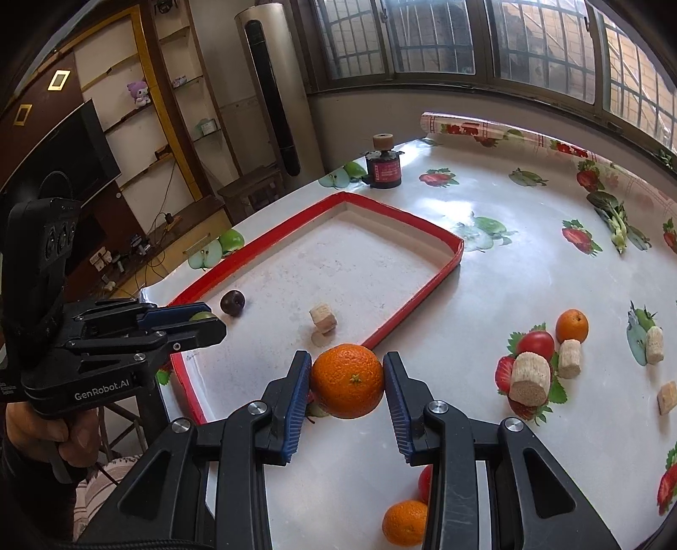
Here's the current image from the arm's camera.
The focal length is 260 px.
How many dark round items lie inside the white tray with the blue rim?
The rim of the white tray is red rather than blue, and one dark round item is visible inside it.
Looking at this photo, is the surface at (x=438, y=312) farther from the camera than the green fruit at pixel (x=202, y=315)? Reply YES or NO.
YES
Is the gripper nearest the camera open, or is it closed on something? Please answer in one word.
Closed
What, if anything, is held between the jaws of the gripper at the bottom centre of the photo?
The gripper is holding a round orange fruit between its jaws.
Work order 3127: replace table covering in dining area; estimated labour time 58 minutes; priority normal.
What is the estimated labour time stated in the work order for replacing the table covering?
The estimated labour time is 58 minutes.
